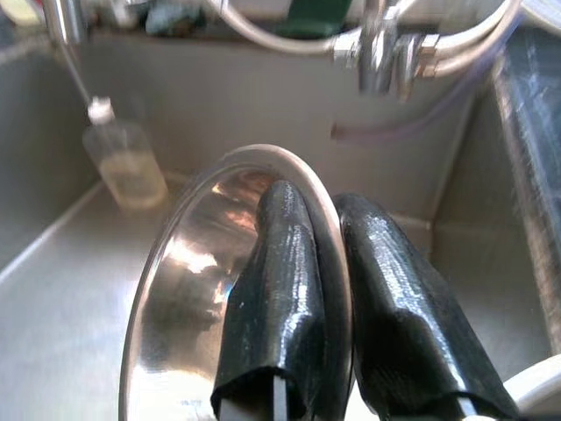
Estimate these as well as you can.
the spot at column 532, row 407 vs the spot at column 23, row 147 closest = The spot at column 532, row 407
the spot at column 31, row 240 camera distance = 48.4 centimetres
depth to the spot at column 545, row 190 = 18.4 centimetres
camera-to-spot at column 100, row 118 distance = 43.9 centimetres
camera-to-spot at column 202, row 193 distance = 16.1 centimetres
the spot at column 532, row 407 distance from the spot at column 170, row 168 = 53.1 centimetres
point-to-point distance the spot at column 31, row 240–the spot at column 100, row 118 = 20.3 centimetres
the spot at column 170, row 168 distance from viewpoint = 55.3 centimetres
